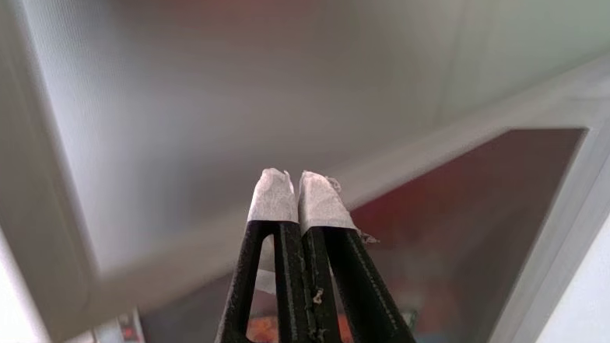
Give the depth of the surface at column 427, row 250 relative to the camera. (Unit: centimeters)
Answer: I'd estimate 69.9 centimeters.
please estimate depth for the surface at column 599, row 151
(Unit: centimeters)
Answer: 62.1 centimeters.
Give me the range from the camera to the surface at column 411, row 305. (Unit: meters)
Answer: Estimated at 0.766 meters.
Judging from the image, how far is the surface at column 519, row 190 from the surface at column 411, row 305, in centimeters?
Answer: Roughly 23.6 centimeters in a straight line.
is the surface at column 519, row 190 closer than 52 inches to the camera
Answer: yes
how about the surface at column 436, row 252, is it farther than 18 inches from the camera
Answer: yes
